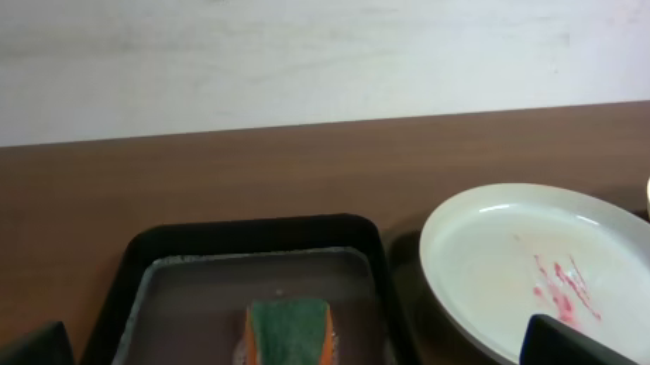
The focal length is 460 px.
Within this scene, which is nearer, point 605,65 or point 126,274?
point 126,274

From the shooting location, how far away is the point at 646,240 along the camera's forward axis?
1.159ft

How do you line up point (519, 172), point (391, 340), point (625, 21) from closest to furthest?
1. point (391, 340)
2. point (519, 172)
3. point (625, 21)

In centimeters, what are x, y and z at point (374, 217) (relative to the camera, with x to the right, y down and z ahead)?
(4.6, 3.3, 43.6)

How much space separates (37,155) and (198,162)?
8.59 inches

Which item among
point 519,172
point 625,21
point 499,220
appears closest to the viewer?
point 499,220

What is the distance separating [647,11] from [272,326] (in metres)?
0.655

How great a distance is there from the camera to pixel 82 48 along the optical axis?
54.2 cm

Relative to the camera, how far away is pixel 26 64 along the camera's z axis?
0.540m

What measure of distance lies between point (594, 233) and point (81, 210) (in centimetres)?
46.9

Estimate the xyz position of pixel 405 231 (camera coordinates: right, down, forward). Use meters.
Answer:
(0.071, 0.044, 0.415)

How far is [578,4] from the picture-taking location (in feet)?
1.988

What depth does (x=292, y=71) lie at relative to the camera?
59.5cm

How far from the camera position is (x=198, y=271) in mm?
351

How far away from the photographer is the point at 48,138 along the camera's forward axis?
0.590 metres

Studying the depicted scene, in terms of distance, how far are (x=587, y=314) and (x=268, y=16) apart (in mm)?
452

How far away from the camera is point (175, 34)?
550mm

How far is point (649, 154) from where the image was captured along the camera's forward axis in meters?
0.540

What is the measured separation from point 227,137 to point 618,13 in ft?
1.776

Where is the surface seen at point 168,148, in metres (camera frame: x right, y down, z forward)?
(-0.200, -0.043, 0.574)

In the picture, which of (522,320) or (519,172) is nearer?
(522,320)

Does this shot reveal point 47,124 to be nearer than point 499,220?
No

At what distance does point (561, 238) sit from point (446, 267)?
0.344 feet
